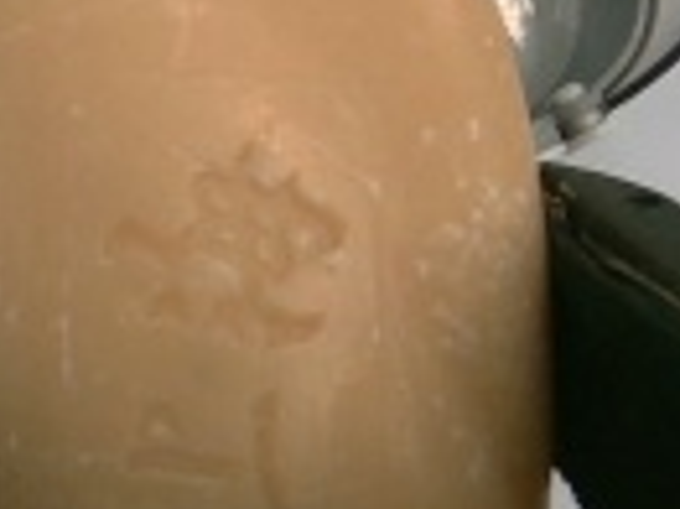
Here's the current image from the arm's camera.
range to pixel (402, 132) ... 8.4 cm
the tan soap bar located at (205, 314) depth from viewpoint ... 7.6 cm
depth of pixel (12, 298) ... 7.5 cm
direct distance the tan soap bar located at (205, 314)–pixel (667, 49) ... 13.6 cm
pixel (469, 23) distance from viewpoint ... 9.1 cm
